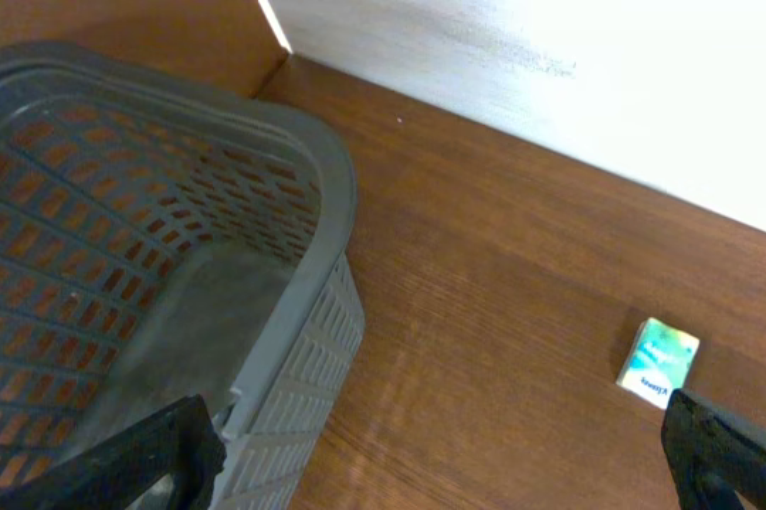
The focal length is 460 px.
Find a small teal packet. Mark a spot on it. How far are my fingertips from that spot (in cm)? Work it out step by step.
Where the fingertips would meet: at (437, 419), depth ≈ 9.5 cm
Small teal packet: at (664, 347), depth ≈ 45.9 cm
Forward = object depth - fingertip depth = 45.9 - 9.5 = 36.4 cm
Right of the fingertips ≈ 22.4 cm
Down from the fingertips ≈ 5.8 cm
Total distance = √(forward² + right² + down²) = √(36.4² + 22.4² + 5.8²) = 43.1 cm
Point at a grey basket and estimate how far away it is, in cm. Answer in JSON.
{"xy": [170, 186], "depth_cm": 43.0}
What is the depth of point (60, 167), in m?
0.368
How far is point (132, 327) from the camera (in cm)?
49.0
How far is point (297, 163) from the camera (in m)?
0.282
